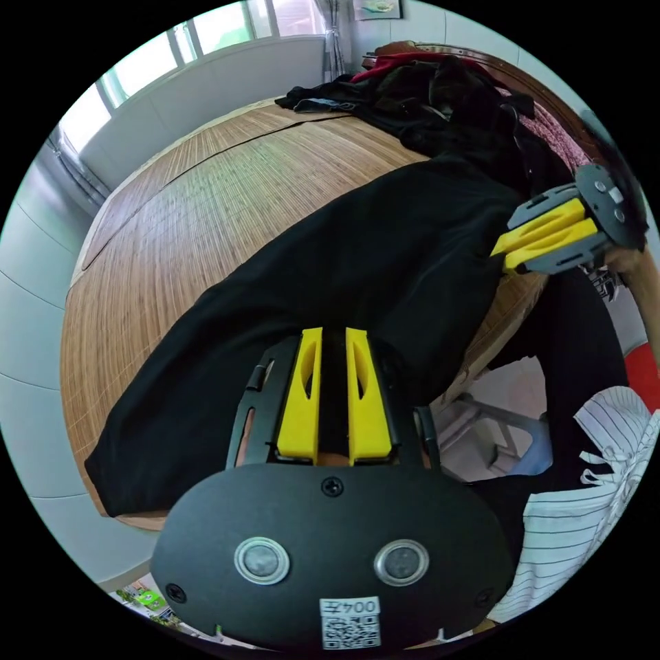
Question: Which one is closer to the lens, pixel (456,406) or pixel (170,267), in this image? Use a full sentence.
Answer: Comparing pixel (456,406) and pixel (170,267), the smaller distance from the camera belongs to pixel (170,267).

Question: depth of pixel (289,190)
Use a full sentence.
Answer: The scene depth at pixel (289,190) is 31.7 cm.

Question: Please report how much more distance separates the camera from pixel (251,174) than from pixel (179,281). Use a full sentence.
Answer: From the camera, pixel (251,174) is more distant than pixel (179,281) by 6.7 cm.

